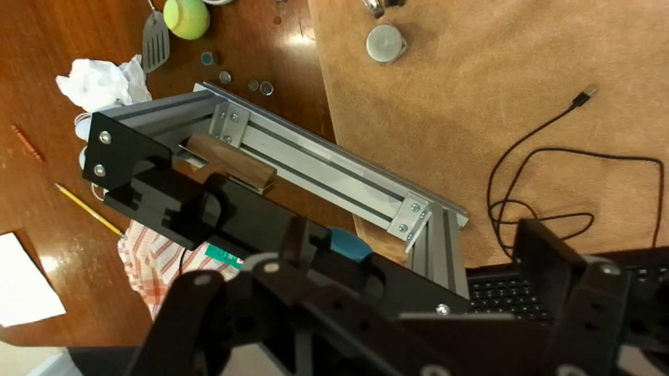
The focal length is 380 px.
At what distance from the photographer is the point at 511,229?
0.610 m

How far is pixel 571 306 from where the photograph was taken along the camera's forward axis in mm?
91

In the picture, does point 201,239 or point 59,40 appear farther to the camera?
point 59,40

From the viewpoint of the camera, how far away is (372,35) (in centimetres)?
45.1

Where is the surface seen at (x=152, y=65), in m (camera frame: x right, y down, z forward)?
(-0.292, -0.198, 0.608)

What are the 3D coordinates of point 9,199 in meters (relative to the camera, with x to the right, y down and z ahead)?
(-0.685, 0.021, 0.802)

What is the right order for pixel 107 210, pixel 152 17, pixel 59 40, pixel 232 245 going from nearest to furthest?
pixel 232 245 < pixel 152 17 < pixel 59 40 < pixel 107 210

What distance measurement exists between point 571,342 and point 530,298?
0.617 meters

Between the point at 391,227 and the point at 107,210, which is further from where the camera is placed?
the point at 107,210

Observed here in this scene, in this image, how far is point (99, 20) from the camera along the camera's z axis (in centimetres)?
62.9

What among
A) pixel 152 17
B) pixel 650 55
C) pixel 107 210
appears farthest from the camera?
pixel 107 210

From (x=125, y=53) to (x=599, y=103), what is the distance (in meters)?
0.730

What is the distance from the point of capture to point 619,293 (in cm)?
10.0

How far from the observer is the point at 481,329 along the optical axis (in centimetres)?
9.2

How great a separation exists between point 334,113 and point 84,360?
35.96 inches

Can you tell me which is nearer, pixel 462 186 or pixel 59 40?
pixel 462 186

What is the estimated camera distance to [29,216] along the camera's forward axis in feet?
2.648

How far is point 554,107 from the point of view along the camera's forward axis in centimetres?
53.8

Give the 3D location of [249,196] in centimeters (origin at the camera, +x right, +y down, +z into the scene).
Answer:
(-8.8, 0.7, 38.4)

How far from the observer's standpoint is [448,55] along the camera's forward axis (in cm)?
54.1

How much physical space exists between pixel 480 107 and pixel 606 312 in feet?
1.679

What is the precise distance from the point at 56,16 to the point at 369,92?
0.541 m

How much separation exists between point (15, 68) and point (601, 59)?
0.947 metres
